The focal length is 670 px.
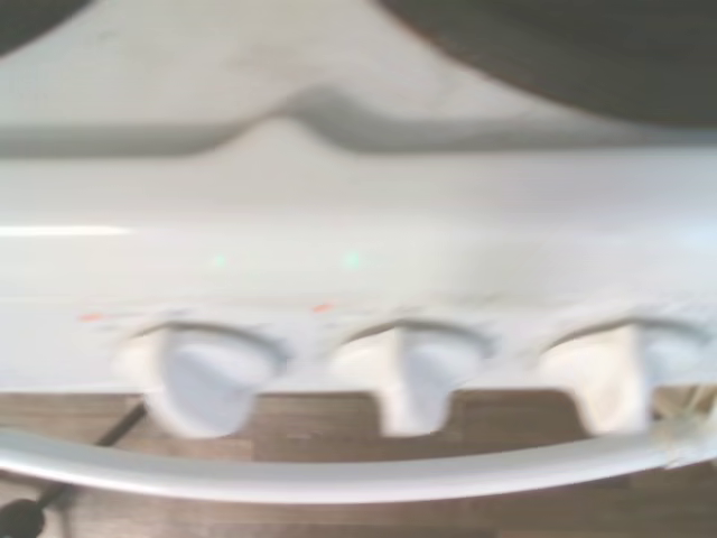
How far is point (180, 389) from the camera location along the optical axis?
20.7cm

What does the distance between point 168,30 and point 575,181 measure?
0.113 m

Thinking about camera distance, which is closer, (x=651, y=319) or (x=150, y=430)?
(x=651, y=319)

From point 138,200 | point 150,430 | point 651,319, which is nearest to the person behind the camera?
point 138,200

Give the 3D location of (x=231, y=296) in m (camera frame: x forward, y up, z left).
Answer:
(0.191, -0.007, 0.039)

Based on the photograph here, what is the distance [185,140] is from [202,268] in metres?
0.035

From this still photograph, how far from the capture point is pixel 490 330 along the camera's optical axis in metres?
0.212

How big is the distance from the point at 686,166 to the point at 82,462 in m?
0.278

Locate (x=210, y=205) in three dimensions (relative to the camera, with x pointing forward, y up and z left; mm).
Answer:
(168, 17, 40)

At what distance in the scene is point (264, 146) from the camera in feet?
0.554

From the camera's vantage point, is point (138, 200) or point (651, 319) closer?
point (138, 200)

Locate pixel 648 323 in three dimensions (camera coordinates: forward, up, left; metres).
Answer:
(0.204, -0.015, -0.085)

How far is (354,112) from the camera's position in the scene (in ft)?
0.590

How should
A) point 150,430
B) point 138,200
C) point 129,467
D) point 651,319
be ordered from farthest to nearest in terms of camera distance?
1. point 150,430
2. point 129,467
3. point 651,319
4. point 138,200

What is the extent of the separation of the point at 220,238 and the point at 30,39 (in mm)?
75

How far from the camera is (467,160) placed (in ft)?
0.551

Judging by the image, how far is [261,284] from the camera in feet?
0.602

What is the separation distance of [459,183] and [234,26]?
0.243 ft

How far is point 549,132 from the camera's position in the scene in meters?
0.178

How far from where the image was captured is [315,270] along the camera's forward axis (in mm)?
178

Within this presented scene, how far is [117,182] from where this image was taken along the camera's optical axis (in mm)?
169

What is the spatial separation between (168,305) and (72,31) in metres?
0.078

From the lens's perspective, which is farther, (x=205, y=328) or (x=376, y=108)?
(x=205, y=328)
